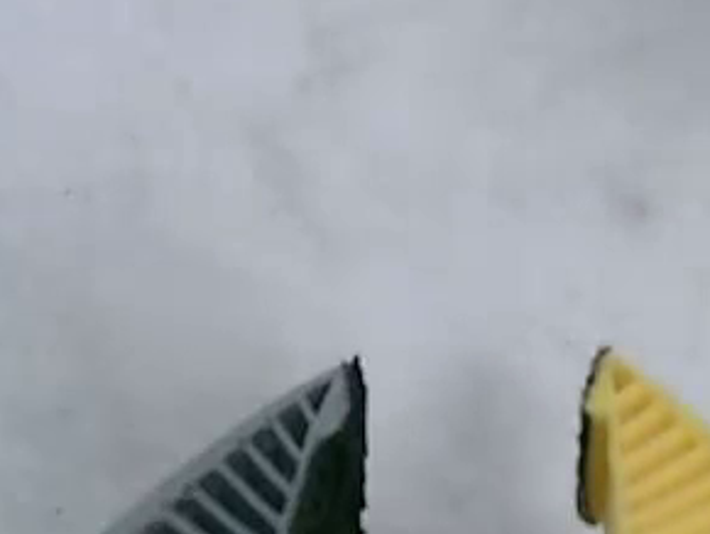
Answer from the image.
[request] From where the camera stands, is the spot at (224, 493) or the spot at (94, 295) closer?
Options: the spot at (224, 493) | the spot at (94, 295)
[reply] the spot at (224, 493)
[request] From where this photo was taken, how far away is the spot at (370, 121)?
Options: 37 centimeters | 21 centimeters
[reply] 21 centimeters
[request] So how far away from us is the spot at (397, 351) in this picture?
Options: 128 centimeters | 37 centimeters | 20 centimeters | 69 centimeters
[reply] 20 centimeters
[request] What is the depth value of the spot at (6, 515)?
Options: 15 centimeters | 50 centimeters | 23 centimeters | 34 centimeters
[reply] 23 centimeters
